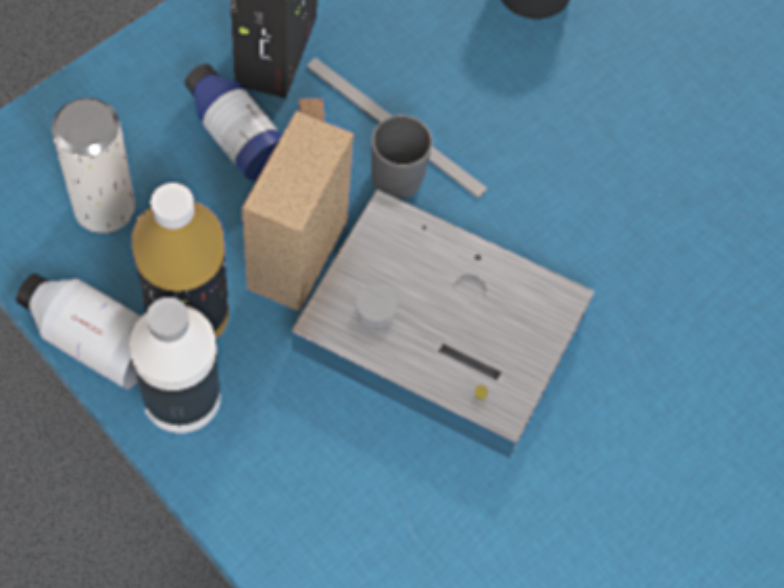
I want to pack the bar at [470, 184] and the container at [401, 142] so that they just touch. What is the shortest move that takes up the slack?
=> 8 mm.
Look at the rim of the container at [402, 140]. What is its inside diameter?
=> 48 mm.
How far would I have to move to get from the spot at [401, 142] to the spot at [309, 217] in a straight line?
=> 200 mm.
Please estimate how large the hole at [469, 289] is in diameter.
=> 28 mm.
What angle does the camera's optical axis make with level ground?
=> 63 degrees.
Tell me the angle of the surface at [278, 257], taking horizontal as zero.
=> 90 degrees.
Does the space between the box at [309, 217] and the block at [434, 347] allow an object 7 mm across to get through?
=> Yes.
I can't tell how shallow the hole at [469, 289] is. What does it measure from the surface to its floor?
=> 4 mm.
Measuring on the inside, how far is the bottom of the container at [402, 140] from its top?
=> 54 mm.
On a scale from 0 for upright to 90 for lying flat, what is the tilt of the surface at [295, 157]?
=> 90 degrees.
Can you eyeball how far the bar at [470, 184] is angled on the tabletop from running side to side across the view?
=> 41 degrees.
